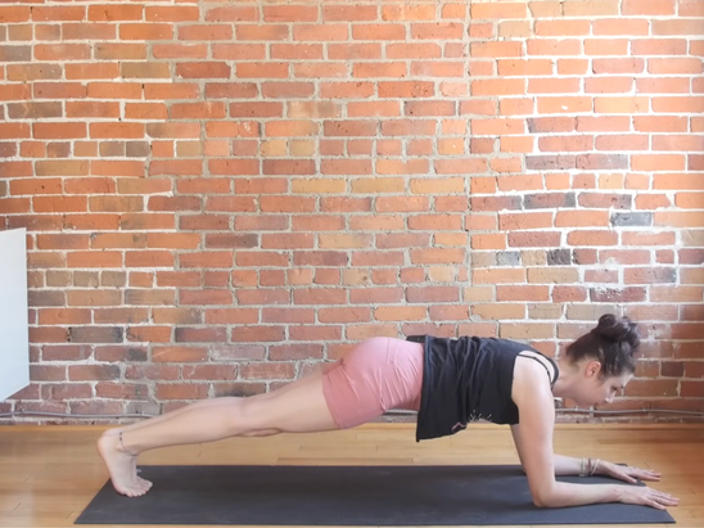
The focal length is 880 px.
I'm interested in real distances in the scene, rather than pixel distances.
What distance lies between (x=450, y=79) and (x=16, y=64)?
6.81 feet

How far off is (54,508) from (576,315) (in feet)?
8.08

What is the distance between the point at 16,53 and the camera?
4.26 meters

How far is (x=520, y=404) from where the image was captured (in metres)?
3.00

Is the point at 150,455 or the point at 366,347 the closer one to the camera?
the point at 366,347

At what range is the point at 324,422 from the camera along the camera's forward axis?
312 centimetres

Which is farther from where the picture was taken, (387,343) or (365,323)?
(365,323)

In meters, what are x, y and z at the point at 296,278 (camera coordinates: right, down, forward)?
(-0.27, 0.07, 4.27)

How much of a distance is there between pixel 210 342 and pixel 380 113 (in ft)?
4.54

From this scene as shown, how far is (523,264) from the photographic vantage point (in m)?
4.22

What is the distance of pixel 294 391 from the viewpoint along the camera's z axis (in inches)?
125

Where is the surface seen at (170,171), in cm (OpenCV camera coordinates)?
(-87, -45, 427)

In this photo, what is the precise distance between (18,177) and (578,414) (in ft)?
9.69

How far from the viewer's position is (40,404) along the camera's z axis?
437 cm

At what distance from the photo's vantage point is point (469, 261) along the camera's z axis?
4.22 meters

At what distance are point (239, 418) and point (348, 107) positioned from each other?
1.71 m

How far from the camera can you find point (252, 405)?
317 centimetres

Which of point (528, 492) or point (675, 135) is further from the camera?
point (675, 135)

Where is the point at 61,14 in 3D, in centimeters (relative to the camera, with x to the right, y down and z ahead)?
(-138, -119, 424)

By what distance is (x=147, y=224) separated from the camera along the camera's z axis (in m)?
4.29

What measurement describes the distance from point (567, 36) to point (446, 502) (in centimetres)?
226
